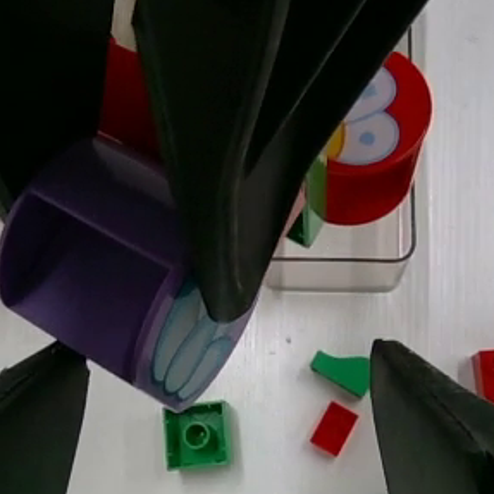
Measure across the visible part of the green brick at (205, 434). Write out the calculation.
True size ≈ 3.2 cm
Edge pixels: (165, 438), (229, 433)
Apparent size = √((229 − 165)² + (438 − 433)²) = 64 px
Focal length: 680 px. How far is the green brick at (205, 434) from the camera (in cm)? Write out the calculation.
Depth = focal length × true size / apparent size = 680 × 3.2 / 64 = 34.0 cm
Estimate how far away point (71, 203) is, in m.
0.114
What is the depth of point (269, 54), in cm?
6.8
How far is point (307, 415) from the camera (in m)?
0.351
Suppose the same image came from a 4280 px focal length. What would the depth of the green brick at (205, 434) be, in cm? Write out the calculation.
Depth = focal length × true size / apparent size = 4280 × 3.2 / 64 = 214.0 cm
